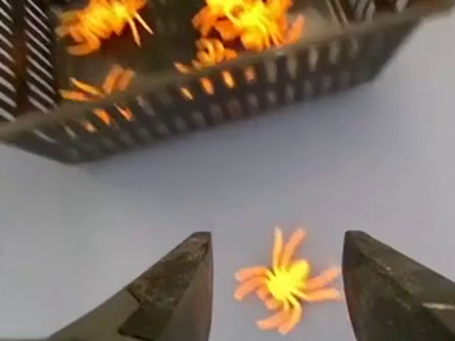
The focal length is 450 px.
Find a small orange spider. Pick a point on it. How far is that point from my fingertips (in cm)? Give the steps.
Where the fingertips would meet: pixel (279, 258), depth ≈ 10.9 cm
Small orange spider: pixel (94, 22), depth ≈ 19.8 cm
Forward = object depth - fingertip depth = 19.8 - 10.9 = 8.9 cm
Right of the fingertips ≈ -7.3 cm
Down from the fingertips ≈ -8.9 cm
Total distance = sqrt(forward^2 + right^2 + down^2) = sqrt(8.9^2 + (-7.3)^2 + (-8.9)^2) = 14.6 cm
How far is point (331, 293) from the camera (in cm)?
15.4
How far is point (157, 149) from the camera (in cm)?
18.4
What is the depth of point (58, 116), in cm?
13.3
